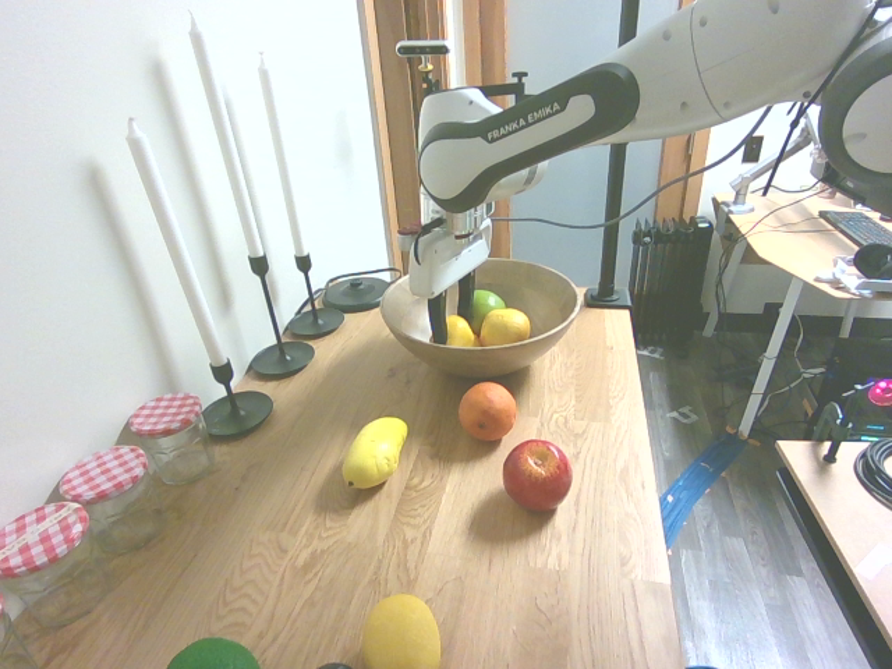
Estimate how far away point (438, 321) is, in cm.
79.5
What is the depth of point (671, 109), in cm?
49.7
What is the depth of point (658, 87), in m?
0.49
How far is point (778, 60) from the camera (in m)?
0.44
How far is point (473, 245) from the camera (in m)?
0.82
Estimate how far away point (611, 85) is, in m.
0.49
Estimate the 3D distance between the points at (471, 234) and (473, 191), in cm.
17.9
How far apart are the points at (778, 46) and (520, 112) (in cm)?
21.6
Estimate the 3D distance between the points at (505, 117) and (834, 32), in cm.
26.9
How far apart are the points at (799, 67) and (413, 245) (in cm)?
43.8
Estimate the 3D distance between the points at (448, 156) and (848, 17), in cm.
34.9
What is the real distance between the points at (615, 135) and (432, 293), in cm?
30.6
